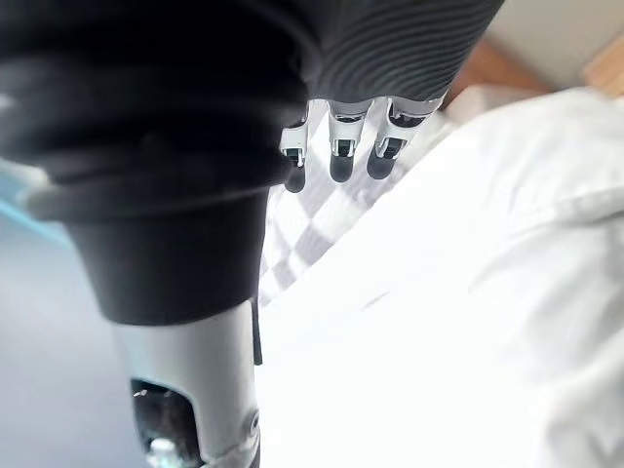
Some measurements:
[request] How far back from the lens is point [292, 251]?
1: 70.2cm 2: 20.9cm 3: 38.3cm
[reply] 1: 70.2cm
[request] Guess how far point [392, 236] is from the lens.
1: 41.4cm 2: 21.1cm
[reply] 1: 41.4cm
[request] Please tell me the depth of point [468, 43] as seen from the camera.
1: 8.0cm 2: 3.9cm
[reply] 1: 8.0cm
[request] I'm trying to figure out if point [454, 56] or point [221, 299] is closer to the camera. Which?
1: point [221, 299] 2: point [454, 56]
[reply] 1: point [221, 299]
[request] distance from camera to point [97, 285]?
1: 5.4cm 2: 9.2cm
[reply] 1: 5.4cm
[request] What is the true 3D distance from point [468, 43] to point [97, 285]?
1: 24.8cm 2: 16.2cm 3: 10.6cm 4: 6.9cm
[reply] 3: 10.6cm
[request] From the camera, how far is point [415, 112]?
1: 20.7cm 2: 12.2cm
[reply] 2: 12.2cm
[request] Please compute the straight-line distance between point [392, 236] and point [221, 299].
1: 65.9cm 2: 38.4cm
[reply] 2: 38.4cm
